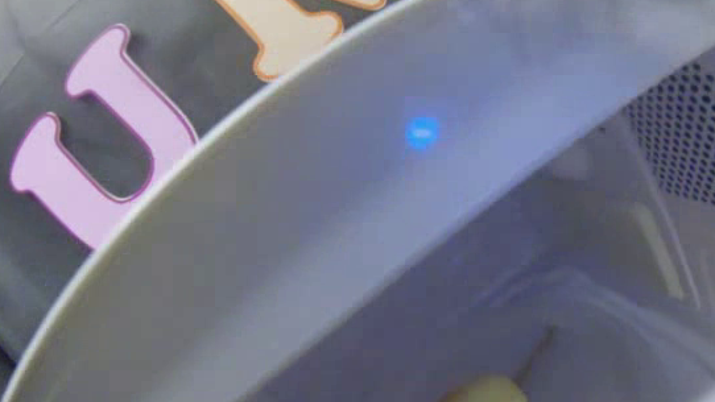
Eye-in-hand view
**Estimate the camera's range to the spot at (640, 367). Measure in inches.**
Approximately 6.8 inches.

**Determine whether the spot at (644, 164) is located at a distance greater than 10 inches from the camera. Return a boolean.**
False

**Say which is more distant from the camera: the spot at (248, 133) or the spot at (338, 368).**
The spot at (338, 368).

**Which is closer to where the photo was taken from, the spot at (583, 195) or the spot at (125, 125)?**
The spot at (583, 195).

